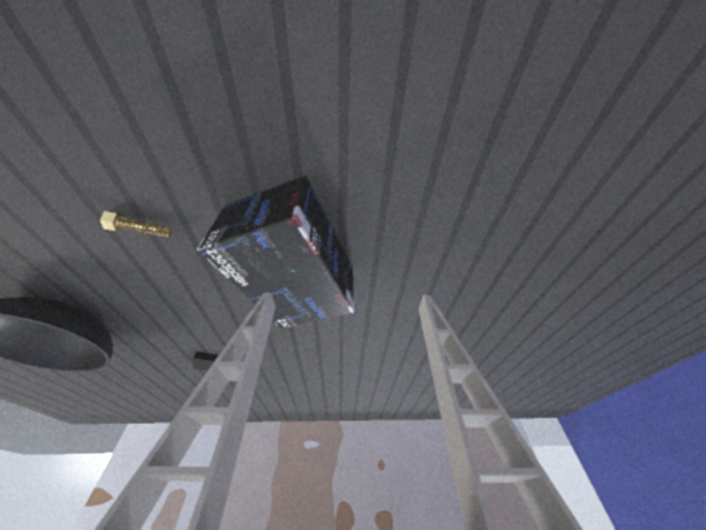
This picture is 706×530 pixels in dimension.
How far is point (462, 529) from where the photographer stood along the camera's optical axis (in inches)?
23.71

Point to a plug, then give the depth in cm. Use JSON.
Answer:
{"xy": [203, 360], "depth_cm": 33.5}

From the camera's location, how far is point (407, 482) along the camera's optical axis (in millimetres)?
659

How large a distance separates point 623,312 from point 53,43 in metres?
0.513

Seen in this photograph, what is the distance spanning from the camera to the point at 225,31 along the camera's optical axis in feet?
0.389

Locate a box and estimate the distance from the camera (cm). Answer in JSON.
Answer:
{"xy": [283, 253], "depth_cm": 15.1}

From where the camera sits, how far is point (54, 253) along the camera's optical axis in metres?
0.212

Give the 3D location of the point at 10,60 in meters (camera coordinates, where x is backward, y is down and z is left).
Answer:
(-0.124, -0.101, 0.168)

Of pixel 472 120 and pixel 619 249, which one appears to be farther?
pixel 619 249

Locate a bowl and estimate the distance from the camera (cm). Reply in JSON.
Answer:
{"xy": [51, 341], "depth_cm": 28.6}

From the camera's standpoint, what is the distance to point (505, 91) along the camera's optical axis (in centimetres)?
13.8

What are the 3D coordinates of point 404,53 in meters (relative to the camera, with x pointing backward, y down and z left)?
(-0.125, -0.105, -0.026)

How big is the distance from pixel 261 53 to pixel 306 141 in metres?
0.045

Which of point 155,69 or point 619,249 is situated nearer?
point 155,69

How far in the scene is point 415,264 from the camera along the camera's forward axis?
0.754ft

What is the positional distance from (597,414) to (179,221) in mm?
793

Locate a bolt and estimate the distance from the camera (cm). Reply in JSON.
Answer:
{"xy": [120, 221], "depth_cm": 18.1}

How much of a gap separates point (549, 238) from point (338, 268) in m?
0.179

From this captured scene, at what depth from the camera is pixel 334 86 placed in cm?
13.4

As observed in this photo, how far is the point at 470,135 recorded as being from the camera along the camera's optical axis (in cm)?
15.3
